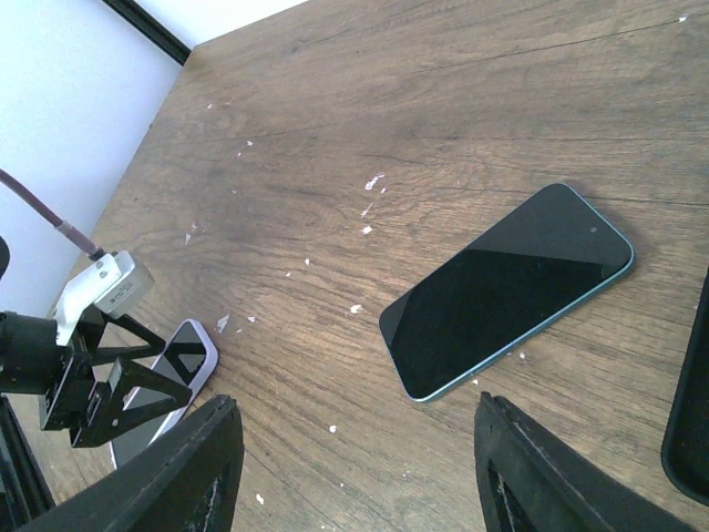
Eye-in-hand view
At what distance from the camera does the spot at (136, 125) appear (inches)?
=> It's 33.3 inches away.
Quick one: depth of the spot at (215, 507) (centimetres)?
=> 8.3 centimetres, roughly.
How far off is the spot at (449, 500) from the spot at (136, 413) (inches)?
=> Roughly 9.7 inches in a straight line.
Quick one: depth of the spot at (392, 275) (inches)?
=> The spot at (392, 275) sits about 12.4 inches away.
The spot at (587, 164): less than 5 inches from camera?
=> nope
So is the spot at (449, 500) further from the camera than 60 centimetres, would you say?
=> nope
